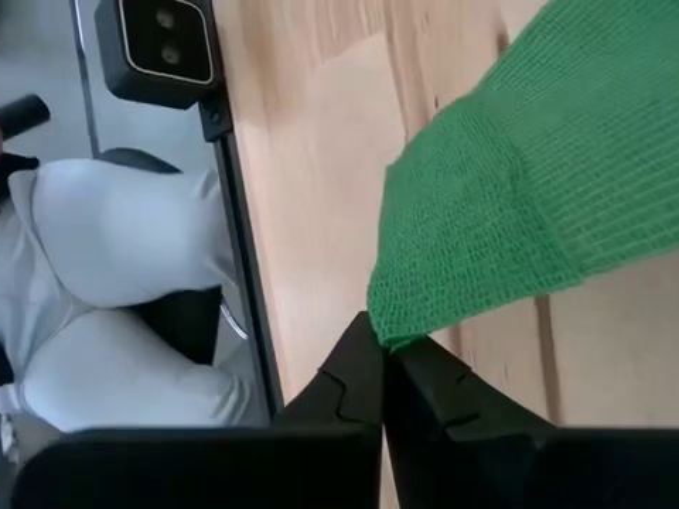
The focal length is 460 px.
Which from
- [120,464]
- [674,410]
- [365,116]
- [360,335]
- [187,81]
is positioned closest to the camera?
[120,464]

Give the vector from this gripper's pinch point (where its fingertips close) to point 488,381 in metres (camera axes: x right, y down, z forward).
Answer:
(0.043, 0.027, 0.055)

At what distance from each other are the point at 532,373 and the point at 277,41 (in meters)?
0.178

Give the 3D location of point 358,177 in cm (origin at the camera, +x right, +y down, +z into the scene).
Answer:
(0.8, -3.2, 19.2)

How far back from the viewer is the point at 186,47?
0.222 metres

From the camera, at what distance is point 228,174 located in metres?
0.247

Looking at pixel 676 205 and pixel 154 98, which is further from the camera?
pixel 154 98

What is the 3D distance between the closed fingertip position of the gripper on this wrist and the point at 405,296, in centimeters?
1.9

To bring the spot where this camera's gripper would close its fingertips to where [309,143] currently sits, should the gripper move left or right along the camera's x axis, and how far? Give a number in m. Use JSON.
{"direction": "left", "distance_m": 0.024}

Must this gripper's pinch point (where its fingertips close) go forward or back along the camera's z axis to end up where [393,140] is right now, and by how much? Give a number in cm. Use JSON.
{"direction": "forward", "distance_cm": 7.0}

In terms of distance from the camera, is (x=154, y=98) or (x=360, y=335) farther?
(x=154, y=98)

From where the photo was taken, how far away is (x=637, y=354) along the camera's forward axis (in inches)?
5.27

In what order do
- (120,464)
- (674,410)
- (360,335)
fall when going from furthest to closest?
(674,410)
(360,335)
(120,464)

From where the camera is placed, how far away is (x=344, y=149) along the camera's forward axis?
195 mm

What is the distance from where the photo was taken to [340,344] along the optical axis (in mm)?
83

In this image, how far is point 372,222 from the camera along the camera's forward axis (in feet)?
0.623

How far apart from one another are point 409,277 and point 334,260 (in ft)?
0.363

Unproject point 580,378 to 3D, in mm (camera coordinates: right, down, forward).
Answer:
(76, 39, 144)

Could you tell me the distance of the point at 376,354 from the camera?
0.257ft

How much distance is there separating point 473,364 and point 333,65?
13.3 centimetres

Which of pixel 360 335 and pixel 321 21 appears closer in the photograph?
pixel 360 335

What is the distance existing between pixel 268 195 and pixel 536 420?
0.185 meters

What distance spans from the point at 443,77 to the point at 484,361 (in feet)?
0.337

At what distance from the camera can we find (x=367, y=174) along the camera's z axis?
18.9 centimetres

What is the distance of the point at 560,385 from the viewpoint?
0.148 meters

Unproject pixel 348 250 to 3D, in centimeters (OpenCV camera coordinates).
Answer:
(0.4, -0.2, 19.9)

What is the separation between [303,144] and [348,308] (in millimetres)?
77
